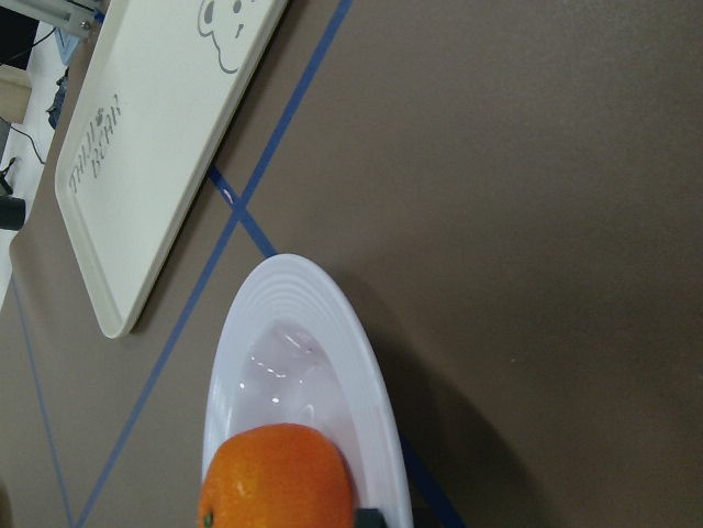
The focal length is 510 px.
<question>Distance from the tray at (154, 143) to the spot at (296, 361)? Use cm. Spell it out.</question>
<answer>twenty-eight centimetres</answer>
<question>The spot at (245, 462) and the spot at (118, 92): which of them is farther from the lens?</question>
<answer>the spot at (118, 92)</answer>
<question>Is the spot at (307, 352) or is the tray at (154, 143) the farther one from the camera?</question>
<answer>the tray at (154, 143)</answer>
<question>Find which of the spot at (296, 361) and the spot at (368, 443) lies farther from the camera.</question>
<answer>the spot at (296, 361)</answer>
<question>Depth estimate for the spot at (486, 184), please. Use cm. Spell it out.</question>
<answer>twenty-two centimetres</answer>
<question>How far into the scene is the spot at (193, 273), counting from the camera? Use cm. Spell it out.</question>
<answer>thirty-seven centimetres</answer>
